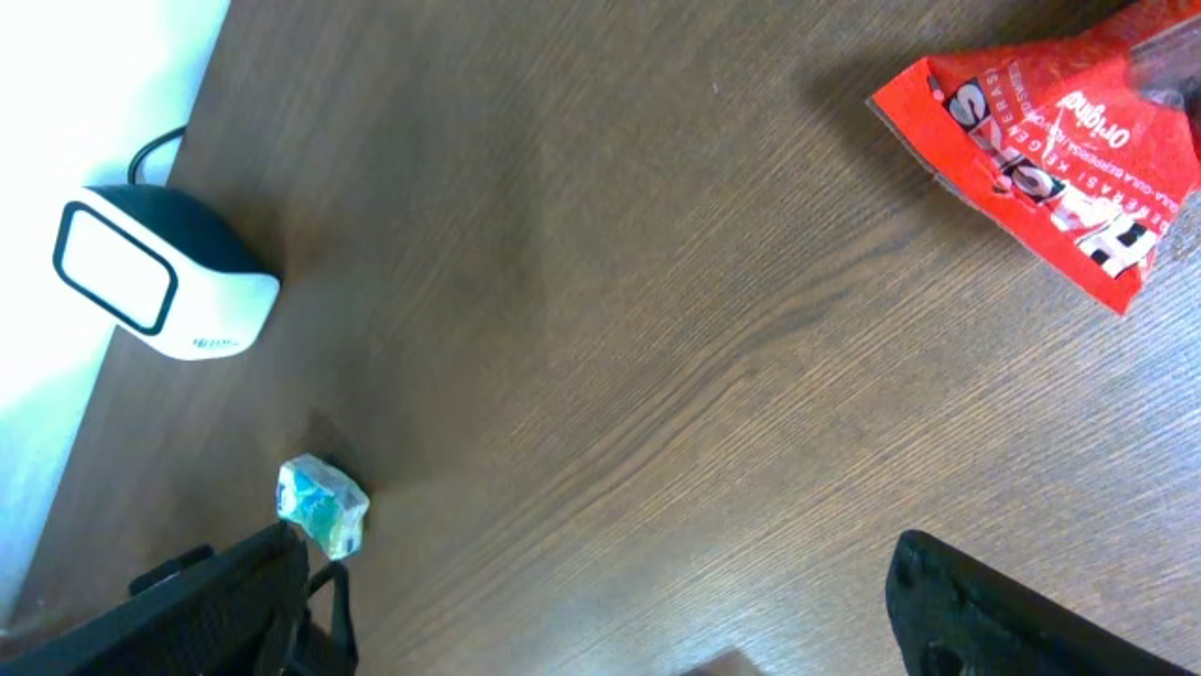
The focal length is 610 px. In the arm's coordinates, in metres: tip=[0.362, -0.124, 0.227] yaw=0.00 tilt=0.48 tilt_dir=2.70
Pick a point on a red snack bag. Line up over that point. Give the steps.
Red snack bag: at (1044, 122)
Where the gripper would land: (798, 310)
Error right in the image ~ 0.081 m
Error up in the image ~ 0.080 m
Image right, in the arm's axes = (cos(yaw), sin(yaw)) = (cos(0.00), sin(0.00)) = (1.000, 0.000)
Image up, in the arm's axes = (-sin(yaw), cos(yaw)) = (0.000, 1.000)
Move = error right * image right + error up * image up = 0.081 * (1.000, 0.000) + 0.080 * (0.000, 1.000) = (0.081, 0.080) m
New position = tip + move = (0.362, -0.124) + (0.081, 0.080) = (0.443, -0.044) m
Length of the move = sqrt(0.081**2 + 0.080**2) = 0.114 m
Lined up to begin with (within 0.02 m)? 0.114 >= 0.02, so no
